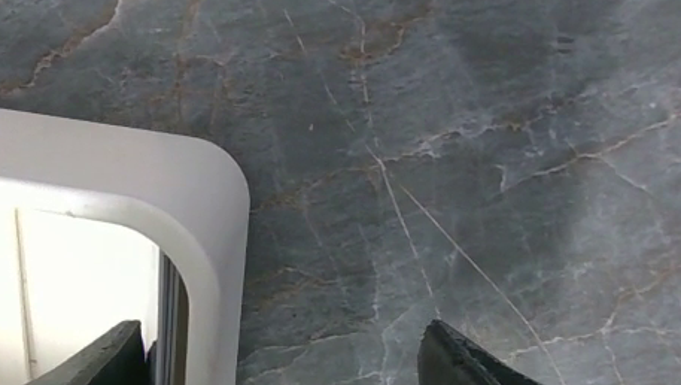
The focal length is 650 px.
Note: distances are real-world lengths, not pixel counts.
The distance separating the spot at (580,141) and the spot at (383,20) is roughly 0.051 metres.
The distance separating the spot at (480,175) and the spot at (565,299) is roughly 0.037 metres.
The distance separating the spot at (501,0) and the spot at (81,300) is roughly 0.129 metres.
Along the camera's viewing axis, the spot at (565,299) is 0.157 metres out.
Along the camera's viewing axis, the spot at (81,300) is 0.171 metres out.
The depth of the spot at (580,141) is 0.147 metres.
